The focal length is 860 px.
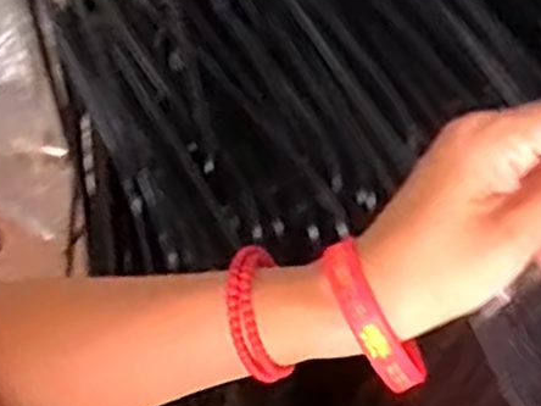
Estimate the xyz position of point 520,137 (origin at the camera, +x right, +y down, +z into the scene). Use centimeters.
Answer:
(8.1, -2.1, 28.0)

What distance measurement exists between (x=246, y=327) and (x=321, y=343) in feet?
0.091

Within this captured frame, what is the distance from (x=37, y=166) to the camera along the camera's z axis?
1.616m

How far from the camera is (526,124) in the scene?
0.280m

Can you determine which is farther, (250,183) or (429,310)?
(250,183)

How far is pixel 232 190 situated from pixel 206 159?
1.17 inches

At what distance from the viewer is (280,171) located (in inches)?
24.49

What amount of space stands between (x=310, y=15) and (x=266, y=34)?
0.043m

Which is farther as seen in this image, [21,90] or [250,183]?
[21,90]

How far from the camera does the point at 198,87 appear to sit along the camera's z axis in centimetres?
65.1

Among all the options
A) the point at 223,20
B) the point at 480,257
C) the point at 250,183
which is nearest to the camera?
the point at 480,257

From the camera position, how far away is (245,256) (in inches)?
12.73

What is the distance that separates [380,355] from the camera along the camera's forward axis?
0.964 feet

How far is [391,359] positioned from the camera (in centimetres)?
29.7

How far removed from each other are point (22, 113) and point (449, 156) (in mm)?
1352

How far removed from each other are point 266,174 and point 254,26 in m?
0.139

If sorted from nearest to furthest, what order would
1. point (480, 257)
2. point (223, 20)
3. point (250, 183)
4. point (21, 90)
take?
1. point (480, 257)
2. point (250, 183)
3. point (223, 20)
4. point (21, 90)

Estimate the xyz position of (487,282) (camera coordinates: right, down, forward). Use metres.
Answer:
(0.074, 0.027, 0.291)

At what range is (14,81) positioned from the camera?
1.483 metres

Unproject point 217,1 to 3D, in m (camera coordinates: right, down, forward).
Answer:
(-0.042, -0.161, 0.713)

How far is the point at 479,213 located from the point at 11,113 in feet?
4.502

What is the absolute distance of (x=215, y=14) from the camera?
70.9 cm
